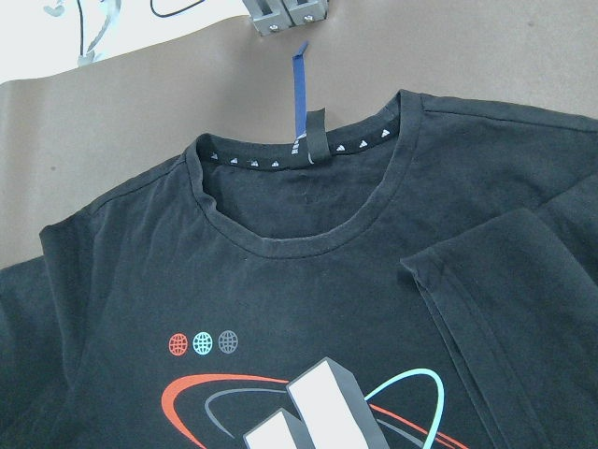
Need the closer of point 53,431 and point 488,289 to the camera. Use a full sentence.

Between point 53,431 and point 488,289, the lens is nearest to point 488,289.

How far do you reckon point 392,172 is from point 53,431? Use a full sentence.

Measured in 3D, the distance from point 392,172 to point 53,431 is 36.4 centimeters.

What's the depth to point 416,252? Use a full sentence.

Point 416,252 is at a depth of 31.4 centimeters.

